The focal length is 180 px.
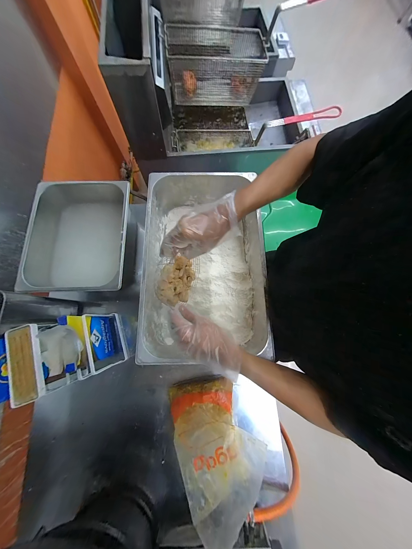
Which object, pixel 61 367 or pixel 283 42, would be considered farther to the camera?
pixel 283 42

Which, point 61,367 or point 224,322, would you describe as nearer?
point 61,367

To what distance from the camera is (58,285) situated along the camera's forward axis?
0.63 meters

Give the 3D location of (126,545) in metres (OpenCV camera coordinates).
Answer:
(-0.153, 0.525, 0.344)

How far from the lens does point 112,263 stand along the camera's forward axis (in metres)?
0.72

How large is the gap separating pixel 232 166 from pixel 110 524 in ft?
3.58

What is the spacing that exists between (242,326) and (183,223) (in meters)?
0.36

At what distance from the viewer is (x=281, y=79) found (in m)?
0.80

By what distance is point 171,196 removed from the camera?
1.932ft

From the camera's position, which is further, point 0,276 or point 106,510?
point 0,276

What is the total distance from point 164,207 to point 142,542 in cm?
82.9

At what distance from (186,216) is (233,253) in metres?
0.28

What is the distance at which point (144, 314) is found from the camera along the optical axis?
0.44 meters

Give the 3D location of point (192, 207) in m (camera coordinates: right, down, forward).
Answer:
(-0.050, -0.244, 0.645)

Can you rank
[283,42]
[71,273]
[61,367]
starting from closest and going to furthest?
[61,367], [71,273], [283,42]

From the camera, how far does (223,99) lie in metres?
0.71

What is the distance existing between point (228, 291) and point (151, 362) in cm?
28.9

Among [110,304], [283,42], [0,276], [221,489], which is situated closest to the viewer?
[221,489]

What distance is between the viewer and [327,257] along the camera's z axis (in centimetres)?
37.6

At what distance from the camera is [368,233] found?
32.4cm

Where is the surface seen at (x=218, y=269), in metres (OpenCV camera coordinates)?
(0.042, -0.016, 0.575)

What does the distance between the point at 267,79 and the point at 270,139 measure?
0.25 metres

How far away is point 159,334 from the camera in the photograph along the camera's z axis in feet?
1.74
